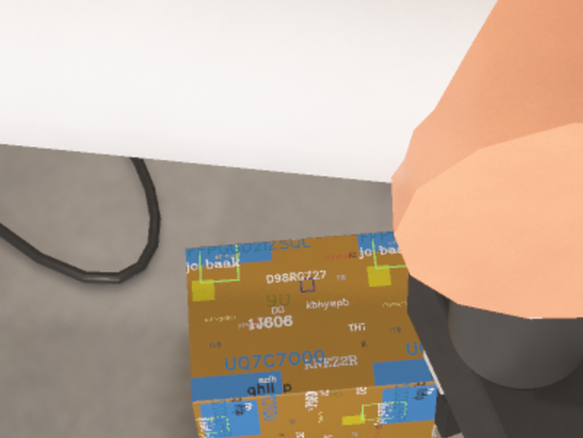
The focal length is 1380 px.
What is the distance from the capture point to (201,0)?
286mm

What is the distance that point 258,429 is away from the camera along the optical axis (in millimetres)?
713

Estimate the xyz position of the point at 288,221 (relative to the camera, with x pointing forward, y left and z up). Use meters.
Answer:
(0.815, 0.002, -0.002)

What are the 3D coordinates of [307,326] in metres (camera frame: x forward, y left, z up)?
(0.696, -0.008, -0.054)

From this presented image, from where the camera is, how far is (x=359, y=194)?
0.823 m

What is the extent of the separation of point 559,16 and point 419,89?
0.033 metres

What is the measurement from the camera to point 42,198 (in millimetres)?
827

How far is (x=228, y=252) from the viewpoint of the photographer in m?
0.719

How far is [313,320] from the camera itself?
27.46 inches

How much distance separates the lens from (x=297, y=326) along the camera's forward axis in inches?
27.41

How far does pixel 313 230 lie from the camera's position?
81.1 cm

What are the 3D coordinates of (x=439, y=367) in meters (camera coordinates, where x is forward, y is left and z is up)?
(0.495, -0.053, -0.053)

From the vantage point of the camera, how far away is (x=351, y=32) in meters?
0.292
